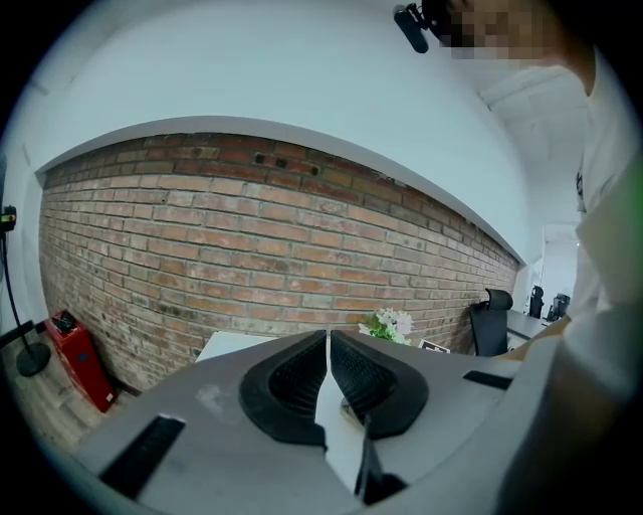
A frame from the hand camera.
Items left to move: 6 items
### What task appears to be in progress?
A person appears to be holding or operating a gripper near a white surface, but the exact task is not clear.

### Tell me how far into the scene pixel (256, 133) sits, measured from the camera. Answer in centimetres. Tell me briefly.
Pixel (256, 133) is at a depth of 36.5 centimetres.

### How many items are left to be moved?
There are 6 items left to be moved.

### What is the depth value of the brick wall @ (251, 241)? Answer in centimetres. Tell me briefly.
The depth of the brick wall @ (251, 241) is 46.5 centimetres.

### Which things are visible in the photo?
A brick wall, a gripper with black fingers, white flowers with green leaves, a black chair, a red object on the floor, a black stand and a person are visible.

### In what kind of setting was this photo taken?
An indoor room, possibly an office

